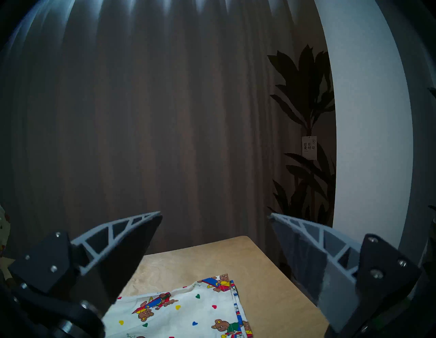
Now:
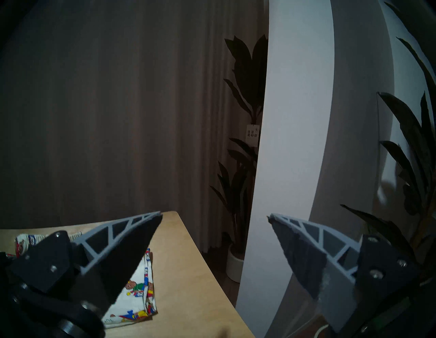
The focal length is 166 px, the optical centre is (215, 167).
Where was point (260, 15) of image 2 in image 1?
[292, 28]
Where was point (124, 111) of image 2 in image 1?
[177, 138]
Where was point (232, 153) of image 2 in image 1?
[290, 168]
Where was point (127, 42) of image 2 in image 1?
[173, 72]
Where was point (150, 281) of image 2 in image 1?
[244, 320]
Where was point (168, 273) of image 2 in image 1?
[263, 308]
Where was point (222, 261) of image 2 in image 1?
hidden
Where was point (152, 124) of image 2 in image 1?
[204, 148]
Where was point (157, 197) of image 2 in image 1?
[213, 222]
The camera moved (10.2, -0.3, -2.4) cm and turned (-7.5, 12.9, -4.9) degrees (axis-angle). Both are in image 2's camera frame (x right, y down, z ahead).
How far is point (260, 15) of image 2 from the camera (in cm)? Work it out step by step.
Same point in image 1: (292, 28)
Lens distortion: too large to triangulate
Depth by eye ≈ 108.1 cm
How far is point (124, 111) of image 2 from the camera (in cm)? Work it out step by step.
Same point in image 1: (177, 138)
Lens distortion: too large to triangulate
Depth by eye ≈ 85.7 cm
